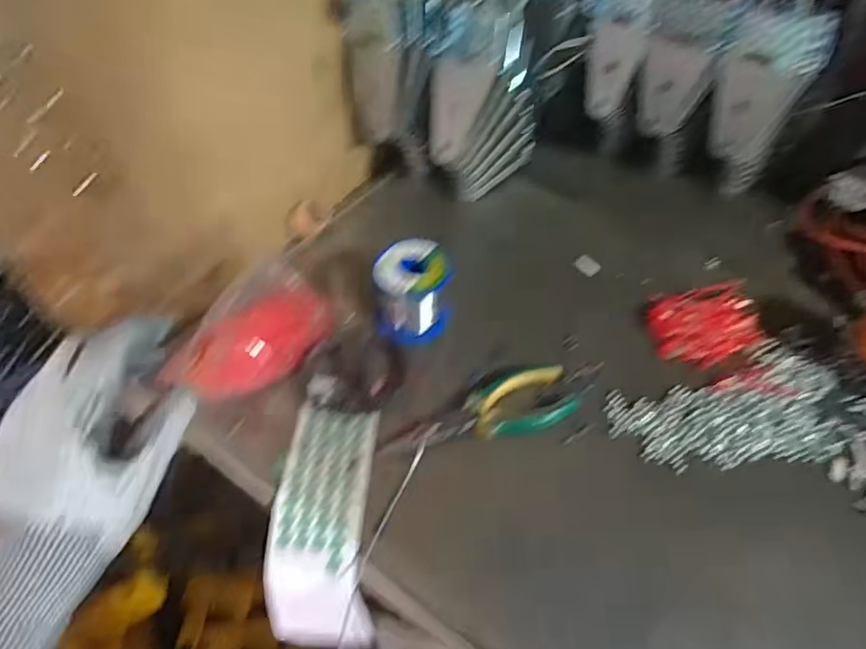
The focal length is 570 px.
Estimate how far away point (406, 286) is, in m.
0.464
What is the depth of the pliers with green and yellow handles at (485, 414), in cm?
45.7
